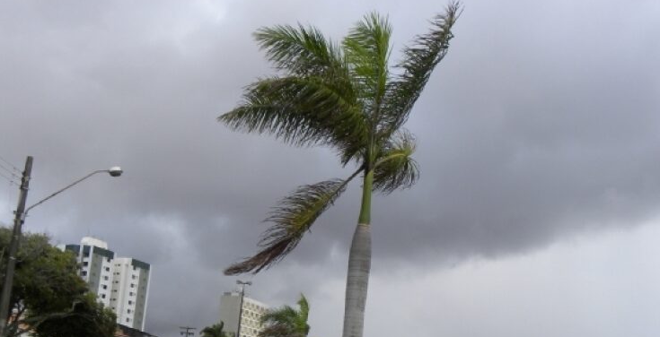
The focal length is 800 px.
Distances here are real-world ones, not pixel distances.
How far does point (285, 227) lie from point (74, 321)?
120 feet

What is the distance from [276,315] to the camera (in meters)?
32.9

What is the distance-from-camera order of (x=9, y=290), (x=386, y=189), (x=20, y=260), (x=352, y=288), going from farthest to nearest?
1. (x=20, y=260)
2. (x=9, y=290)
3. (x=386, y=189)
4. (x=352, y=288)

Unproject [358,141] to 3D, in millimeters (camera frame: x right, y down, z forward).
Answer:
(430, -410, 11950)

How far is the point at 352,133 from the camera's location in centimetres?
1181

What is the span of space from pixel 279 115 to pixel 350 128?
3.53 ft

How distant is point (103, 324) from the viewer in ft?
149

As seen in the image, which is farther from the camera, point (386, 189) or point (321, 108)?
point (386, 189)

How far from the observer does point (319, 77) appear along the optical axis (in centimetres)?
1153

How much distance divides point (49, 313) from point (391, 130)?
34779 mm

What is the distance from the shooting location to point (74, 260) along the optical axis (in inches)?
1683

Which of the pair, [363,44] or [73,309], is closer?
[363,44]

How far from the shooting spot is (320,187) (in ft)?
39.0

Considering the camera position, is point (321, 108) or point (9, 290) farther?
point (9, 290)

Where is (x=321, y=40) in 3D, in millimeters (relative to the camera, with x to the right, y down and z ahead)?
(-118, -1873, 11692)

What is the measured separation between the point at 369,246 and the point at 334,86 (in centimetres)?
236

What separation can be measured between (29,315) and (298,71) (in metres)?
38.8

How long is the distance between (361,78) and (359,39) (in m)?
0.58

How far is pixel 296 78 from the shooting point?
1135 centimetres

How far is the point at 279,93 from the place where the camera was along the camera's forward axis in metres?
11.5

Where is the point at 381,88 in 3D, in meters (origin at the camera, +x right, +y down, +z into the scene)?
(0.76, -1.20, 11.87)

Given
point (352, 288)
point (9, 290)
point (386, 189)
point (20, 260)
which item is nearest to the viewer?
point (352, 288)

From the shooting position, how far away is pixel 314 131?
12004 millimetres
